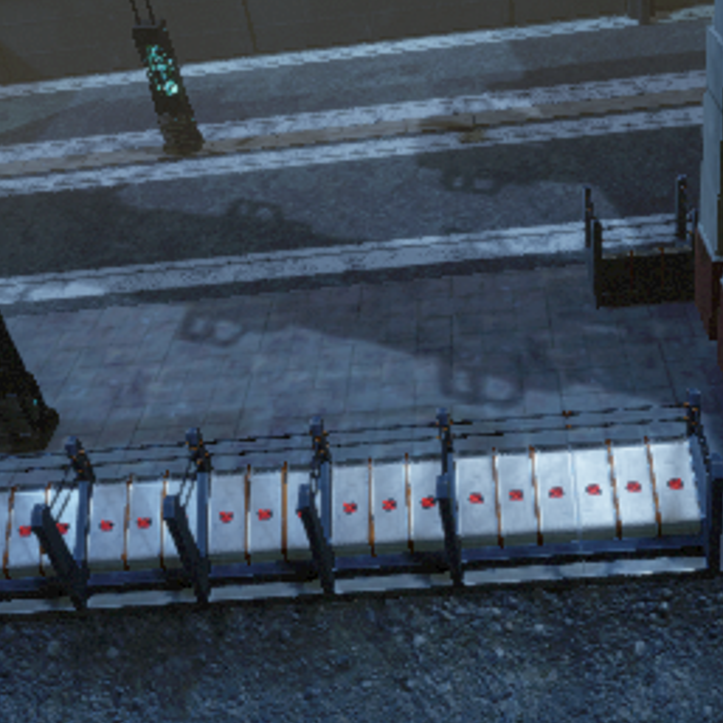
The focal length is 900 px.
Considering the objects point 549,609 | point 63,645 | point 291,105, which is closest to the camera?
point 549,609

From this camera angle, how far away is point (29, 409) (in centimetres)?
1081

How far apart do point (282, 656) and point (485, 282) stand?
5.50 metres

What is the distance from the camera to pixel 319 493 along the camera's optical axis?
8.95 meters

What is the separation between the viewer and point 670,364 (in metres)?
10.3

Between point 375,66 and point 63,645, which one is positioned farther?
point 375,66

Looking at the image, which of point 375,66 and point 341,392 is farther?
point 375,66

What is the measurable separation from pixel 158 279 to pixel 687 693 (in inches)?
353

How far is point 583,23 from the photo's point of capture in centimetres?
1895

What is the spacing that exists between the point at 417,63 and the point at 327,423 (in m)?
10.9

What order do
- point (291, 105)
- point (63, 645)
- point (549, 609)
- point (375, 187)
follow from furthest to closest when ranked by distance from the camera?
point (291, 105), point (375, 187), point (63, 645), point (549, 609)

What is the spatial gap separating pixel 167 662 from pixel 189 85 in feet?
45.8

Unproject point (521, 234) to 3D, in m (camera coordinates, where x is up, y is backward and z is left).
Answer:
(1.90, -12.87, -2.37)

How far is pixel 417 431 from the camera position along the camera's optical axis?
33.5 ft

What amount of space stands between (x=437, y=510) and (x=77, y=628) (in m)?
3.65

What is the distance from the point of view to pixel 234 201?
15128 millimetres

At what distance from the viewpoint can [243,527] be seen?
902 centimetres

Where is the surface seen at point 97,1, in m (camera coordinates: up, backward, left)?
(8.28, -20.07, 5.99)

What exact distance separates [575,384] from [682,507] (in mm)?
2360

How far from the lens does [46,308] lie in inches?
532

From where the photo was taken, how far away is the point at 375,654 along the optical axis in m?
8.84

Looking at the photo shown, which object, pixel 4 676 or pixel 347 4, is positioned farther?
pixel 347 4

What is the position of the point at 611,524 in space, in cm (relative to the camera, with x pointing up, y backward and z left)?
(-144, -837, -232)
